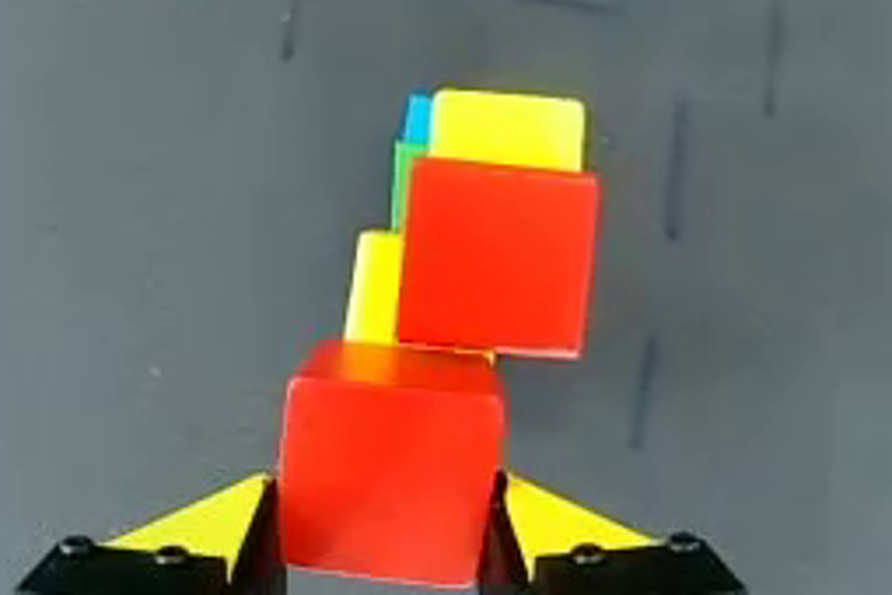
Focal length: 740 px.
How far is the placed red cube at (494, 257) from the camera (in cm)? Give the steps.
Real size ≈ 2.9 cm
Edge pixels: (405, 248), (589, 268)
Apparent size = √((589 − 405)² + (268 − 248)²) = 185 px
Distance = focal length × real size / apparent size = 740 × 2.9 / 185 = 11.6 cm
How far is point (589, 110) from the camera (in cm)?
23.2
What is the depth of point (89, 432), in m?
0.24
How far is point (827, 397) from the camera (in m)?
0.23
